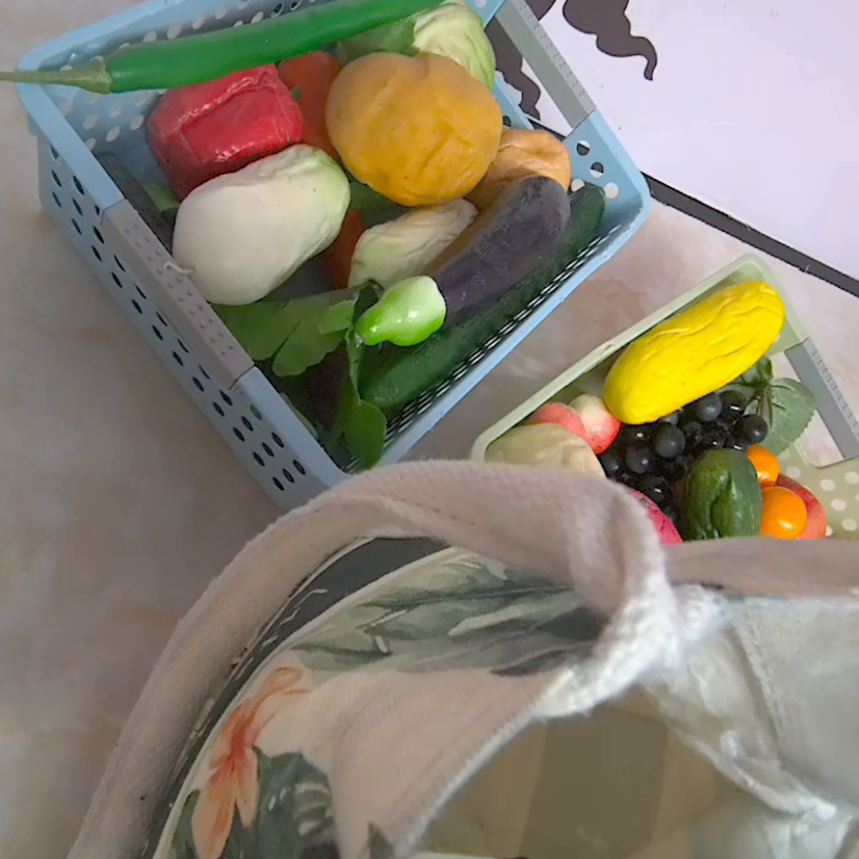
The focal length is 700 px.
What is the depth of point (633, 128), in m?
0.562
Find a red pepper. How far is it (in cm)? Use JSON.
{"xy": [227, 122], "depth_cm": 33.3}
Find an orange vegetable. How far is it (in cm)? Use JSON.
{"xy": [310, 70], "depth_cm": 35.3}
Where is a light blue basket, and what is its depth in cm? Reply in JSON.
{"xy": [81, 122], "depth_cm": 29.8}
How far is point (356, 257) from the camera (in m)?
0.352
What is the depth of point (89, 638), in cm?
30.7
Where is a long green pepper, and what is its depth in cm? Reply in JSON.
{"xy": [199, 57], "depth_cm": 30.0}
